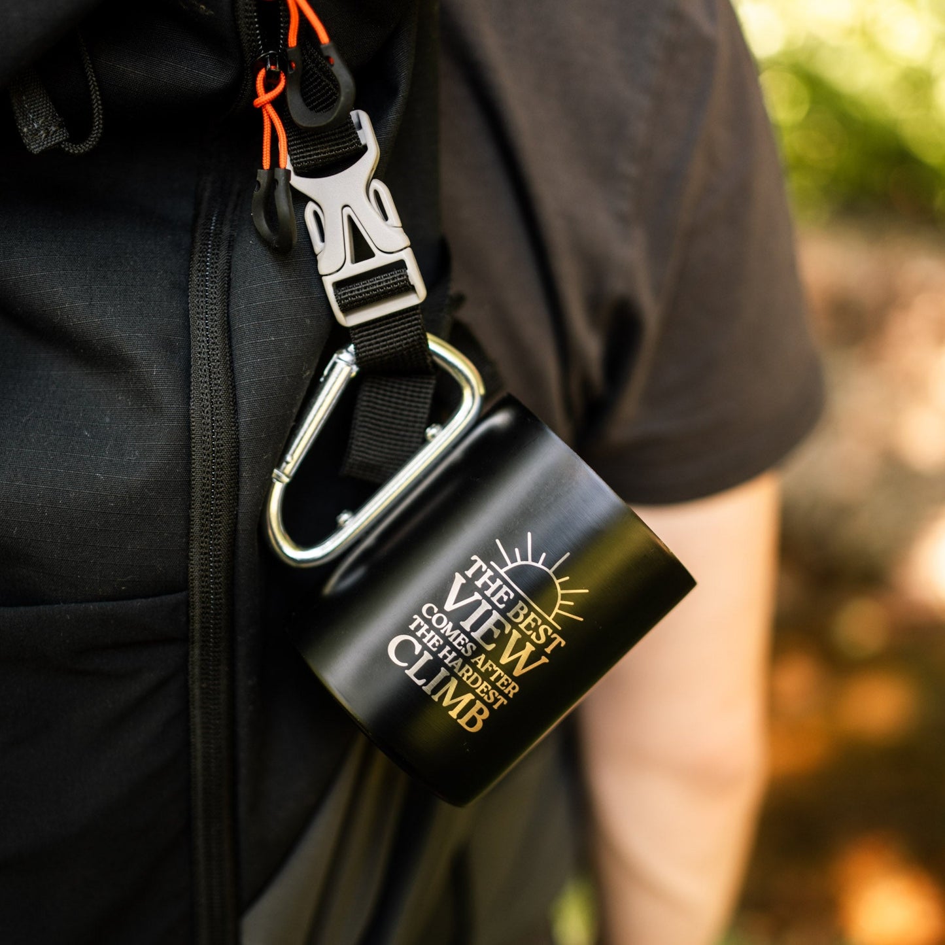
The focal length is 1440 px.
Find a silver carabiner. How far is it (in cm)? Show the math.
Pixel: (396, 482)
Edges: (273, 545), (466, 357)
Size in the image = sqrt((466 - 273)^2 + (545 - 357)^2) = 269 px
True size: about 6.9 cm
Distance from the camera = focal length * true size / size in the image = 1440 * 6.9 / 269 = 36.9 cm
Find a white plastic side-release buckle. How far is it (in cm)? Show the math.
Pixel: (369, 219)
Edges: (352, 112), (378, 318)
Size in the image = sqrt((378 - 352)^2 + (318 - 112)^2) = 208 px
True size: about 5.0 cm
Distance from the camera = focal length * true size / size in the image = 1440 * 5.0 / 208 = 34.6 cm
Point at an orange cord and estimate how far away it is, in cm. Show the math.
Pixel: (271, 119)
Edges: (265, 69), (280, 167)
Size in the image = sqrt((280 - 265)^2 + (167 - 69)^2) = 99 px
True size: about 2.3 cm
Distance from the camera = focal length * true size / size in the image = 1440 * 2.3 / 99 = 33.5 cm
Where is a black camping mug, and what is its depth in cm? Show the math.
Pixel: (486, 604)
Edges: (369, 736), (599, 479)
Size in the image = sqrt((599 - 369)^2 + (736 - 479)^2) = 345 px
True size: about 8.6 cm
Distance from the camera = focal length * true size / size in the image = 1440 * 8.6 / 345 = 35.9 cm
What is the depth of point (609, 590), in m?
0.359
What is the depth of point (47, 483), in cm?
34.0
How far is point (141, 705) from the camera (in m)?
0.364
